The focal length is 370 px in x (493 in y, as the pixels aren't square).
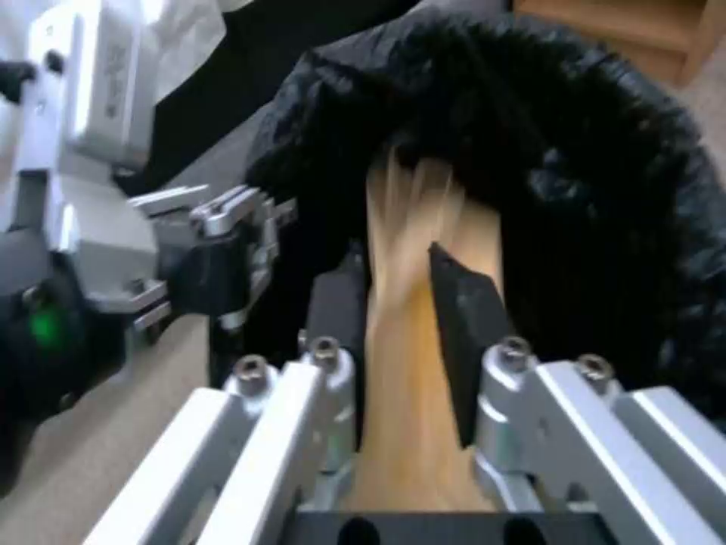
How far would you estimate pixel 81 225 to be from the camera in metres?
0.124

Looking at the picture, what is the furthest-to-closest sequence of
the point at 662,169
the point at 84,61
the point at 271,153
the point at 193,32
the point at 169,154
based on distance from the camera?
the point at 169,154
the point at 193,32
the point at 271,153
the point at 662,169
the point at 84,61

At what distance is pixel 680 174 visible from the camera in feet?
0.553

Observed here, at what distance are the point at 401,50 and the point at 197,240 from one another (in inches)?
6.14

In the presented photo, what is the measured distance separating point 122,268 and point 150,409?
1.820ft

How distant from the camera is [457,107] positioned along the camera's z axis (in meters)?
0.252

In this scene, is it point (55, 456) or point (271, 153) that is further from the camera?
point (55, 456)

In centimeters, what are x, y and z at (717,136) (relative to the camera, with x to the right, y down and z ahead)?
(65.2, -19.1, 67.4)

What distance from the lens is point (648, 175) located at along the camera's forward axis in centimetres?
18.2

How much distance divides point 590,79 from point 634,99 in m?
0.024

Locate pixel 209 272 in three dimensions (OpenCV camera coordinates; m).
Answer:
(-0.067, -0.001, 0.158)

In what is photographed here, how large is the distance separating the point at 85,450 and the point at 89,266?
61.0 cm

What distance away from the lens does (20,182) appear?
13.4 cm

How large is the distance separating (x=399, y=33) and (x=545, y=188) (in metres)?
0.120

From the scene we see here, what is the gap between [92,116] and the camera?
13.0 cm

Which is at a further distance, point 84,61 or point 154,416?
point 154,416

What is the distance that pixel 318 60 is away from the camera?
0.750 ft

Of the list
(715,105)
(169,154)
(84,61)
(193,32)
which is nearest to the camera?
(84,61)

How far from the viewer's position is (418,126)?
10.03 inches

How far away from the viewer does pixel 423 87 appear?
9.53 inches

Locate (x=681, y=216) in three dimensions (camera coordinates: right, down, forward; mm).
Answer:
(145, -20, 166)

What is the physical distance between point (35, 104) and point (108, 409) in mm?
609

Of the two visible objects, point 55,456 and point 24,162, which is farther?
point 55,456
